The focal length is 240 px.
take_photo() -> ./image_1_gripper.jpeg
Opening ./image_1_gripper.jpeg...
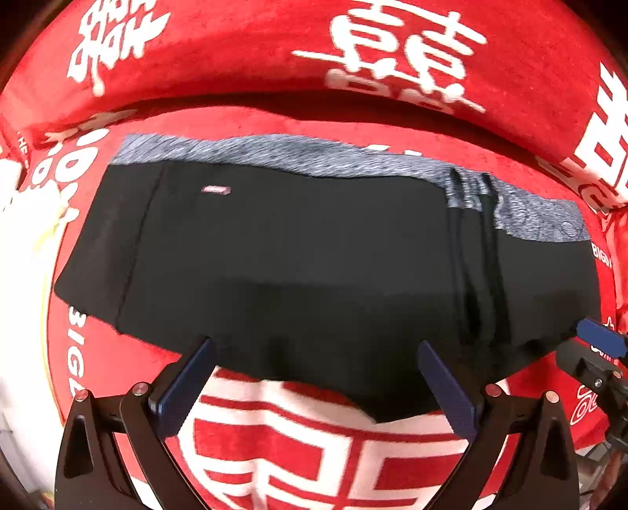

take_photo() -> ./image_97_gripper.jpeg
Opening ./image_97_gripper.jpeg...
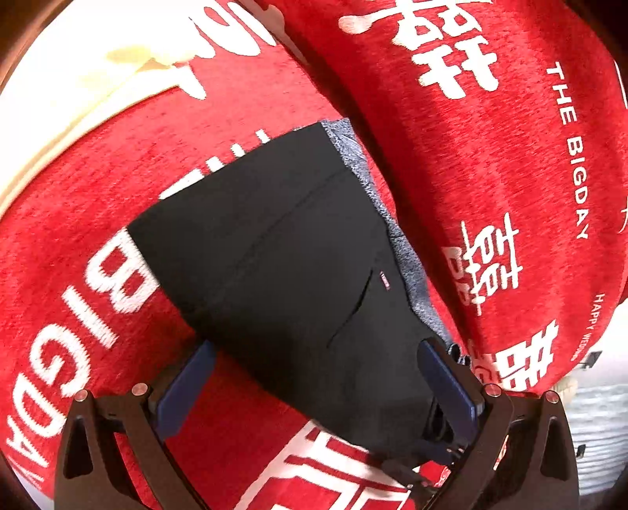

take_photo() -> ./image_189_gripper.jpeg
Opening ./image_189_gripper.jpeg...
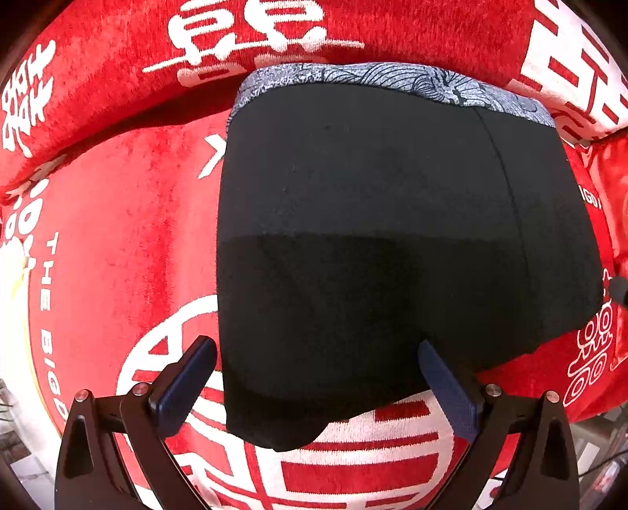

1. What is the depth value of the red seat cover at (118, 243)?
7.1 inches
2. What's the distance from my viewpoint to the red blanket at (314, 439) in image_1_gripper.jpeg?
6.2 inches
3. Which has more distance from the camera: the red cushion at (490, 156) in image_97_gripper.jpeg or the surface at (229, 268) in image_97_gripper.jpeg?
the red cushion at (490, 156) in image_97_gripper.jpeg
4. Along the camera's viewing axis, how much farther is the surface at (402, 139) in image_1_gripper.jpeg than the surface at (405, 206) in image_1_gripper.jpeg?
1.9 inches
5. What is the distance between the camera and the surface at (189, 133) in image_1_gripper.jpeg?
8.5 inches
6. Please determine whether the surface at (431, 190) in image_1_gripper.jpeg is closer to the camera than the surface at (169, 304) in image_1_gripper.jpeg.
no
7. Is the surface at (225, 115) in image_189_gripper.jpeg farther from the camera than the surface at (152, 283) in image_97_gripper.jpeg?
yes
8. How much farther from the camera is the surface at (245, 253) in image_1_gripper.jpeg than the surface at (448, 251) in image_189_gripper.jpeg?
2.7 inches
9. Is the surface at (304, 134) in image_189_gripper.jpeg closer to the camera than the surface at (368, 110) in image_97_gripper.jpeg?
yes
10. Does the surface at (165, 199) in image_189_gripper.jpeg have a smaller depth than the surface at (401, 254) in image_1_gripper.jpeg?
no
